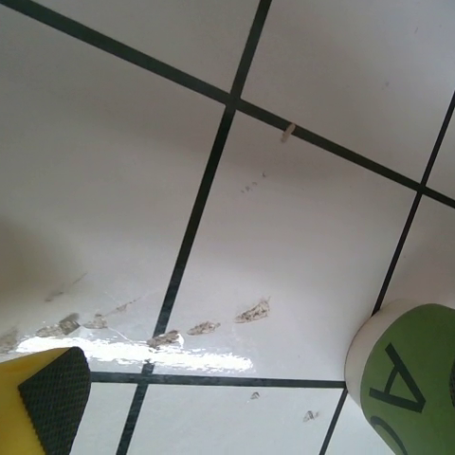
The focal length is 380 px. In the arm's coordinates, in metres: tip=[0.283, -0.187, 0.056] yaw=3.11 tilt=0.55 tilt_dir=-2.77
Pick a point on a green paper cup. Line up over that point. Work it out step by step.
Green paper cup: at (418, 379)
Where the gripper would land: (203, 295)
Offset right in the picture ≈ 0.064 m
Offset up in the picture ≈ -0.030 m
Picture right, in the arm's axes = (cos(yaw), sin(yaw)) = (cos(3.11), sin(3.11)) = (-1.000, 0.032)
Picture up, in the arm's axes = (-sin(yaw), cos(yaw)) = (-0.032, -1.000)
Move = offset right * picture right + offset up * picture up = 0.064 * (-1.000, 0.032) + (-0.030) * (-0.032, -1.000) = (-0.063, 0.032) m
Target = tip + move = (0.283, -0.187) + (-0.063, 0.032) = (0.220, -0.155) m
Distance to move = sqrt((-0.063)^2 + 0.032^2) = 0.071 m
Lined up before the move (within 0.02 m)? 0.071 >= 0.02, so no
